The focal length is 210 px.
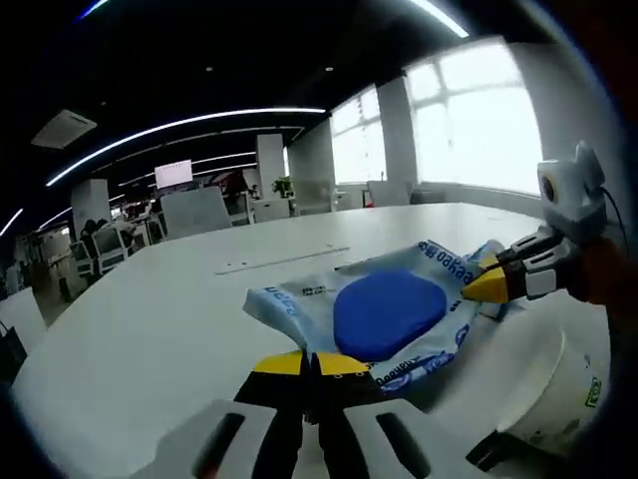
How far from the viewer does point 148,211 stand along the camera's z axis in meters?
2.53

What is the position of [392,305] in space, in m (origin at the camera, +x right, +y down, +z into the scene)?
(0.057, 0.039, 0.149)

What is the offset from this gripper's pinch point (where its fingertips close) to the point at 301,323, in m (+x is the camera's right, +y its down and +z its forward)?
(-0.006, -0.008, 0.002)

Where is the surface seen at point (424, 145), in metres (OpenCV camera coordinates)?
(1.433, -1.447, 2.264)

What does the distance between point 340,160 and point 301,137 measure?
2281 millimetres

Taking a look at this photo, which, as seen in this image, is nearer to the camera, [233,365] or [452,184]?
[233,365]

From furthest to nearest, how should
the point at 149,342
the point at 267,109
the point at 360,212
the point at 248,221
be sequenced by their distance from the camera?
the point at 267,109 → the point at 248,221 → the point at 360,212 → the point at 149,342

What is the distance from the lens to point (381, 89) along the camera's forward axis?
2.48m

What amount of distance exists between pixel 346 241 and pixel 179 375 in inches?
17.85

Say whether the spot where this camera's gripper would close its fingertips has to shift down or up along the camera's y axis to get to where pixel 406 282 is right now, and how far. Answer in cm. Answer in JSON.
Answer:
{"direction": "up", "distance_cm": 2.6}

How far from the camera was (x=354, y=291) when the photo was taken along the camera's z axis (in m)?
0.16

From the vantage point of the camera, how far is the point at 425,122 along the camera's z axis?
6.866ft

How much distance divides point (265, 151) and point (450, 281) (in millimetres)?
5992

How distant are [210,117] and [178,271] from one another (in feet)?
13.23

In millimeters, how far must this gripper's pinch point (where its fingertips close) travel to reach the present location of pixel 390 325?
54

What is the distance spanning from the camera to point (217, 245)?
0.62 metres

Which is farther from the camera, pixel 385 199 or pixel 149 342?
pixel 385 199

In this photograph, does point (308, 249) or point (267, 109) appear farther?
point (267, 109)

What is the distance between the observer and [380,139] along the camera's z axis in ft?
9.85

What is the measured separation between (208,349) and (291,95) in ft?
14.70

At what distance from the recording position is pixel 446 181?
2130 millimetres

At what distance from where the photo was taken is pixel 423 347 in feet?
0.38

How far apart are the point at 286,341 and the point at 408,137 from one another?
3076 mm

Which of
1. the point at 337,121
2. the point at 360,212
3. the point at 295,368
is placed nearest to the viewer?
the point at 295,368

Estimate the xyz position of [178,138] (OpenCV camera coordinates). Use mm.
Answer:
(-3287, -2788, 3713)

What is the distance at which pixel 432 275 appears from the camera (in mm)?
186

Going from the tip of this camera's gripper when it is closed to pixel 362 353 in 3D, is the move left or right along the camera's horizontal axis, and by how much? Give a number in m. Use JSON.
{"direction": "right", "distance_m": 0.031}
